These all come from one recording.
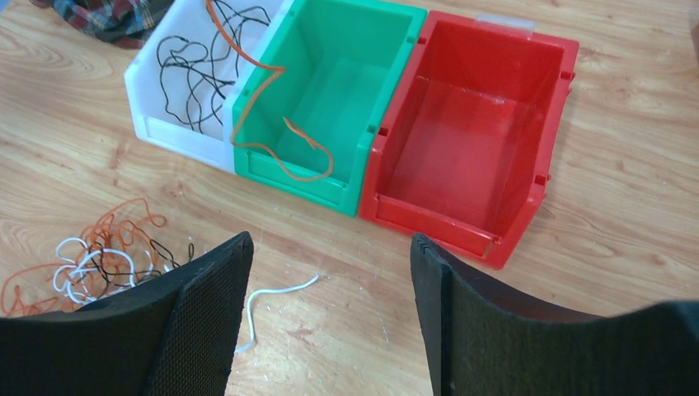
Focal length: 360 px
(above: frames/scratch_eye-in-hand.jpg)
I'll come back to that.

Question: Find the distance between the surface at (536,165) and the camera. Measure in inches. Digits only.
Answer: 9.5

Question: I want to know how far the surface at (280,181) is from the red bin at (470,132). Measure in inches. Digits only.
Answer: 7.3

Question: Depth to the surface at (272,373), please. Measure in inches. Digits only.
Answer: 11.5

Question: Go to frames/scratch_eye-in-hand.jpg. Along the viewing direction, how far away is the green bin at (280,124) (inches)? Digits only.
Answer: 13.8

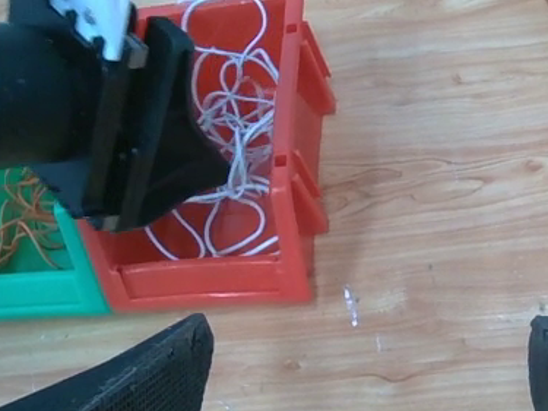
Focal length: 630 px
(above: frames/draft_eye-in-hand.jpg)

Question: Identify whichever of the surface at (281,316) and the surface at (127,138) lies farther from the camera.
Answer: surface at (281,316)

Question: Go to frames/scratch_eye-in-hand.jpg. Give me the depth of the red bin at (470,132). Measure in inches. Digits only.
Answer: 13.3

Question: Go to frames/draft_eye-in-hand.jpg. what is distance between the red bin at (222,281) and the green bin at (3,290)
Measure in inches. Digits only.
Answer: 5.4

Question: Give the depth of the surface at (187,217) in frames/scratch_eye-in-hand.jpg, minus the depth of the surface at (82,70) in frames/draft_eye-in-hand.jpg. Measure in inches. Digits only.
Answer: 3.4

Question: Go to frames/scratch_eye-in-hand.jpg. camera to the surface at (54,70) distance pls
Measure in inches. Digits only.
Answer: 17.7

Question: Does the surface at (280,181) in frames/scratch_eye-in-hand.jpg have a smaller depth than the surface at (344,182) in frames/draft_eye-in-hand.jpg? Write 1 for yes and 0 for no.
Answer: 1

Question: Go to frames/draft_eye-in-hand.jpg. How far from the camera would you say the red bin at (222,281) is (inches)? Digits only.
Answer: 13.9

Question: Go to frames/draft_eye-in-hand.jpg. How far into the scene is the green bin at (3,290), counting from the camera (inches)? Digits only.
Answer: 15.7

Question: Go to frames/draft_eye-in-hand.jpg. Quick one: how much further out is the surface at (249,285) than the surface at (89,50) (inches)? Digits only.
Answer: 3.6

